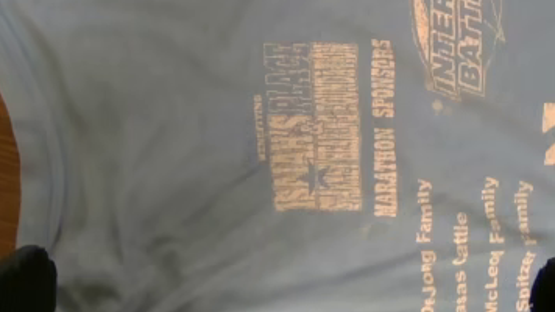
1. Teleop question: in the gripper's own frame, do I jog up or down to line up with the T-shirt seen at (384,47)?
down
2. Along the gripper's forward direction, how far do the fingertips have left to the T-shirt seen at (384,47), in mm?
183
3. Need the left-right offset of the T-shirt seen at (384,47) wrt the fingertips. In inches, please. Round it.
right: 2
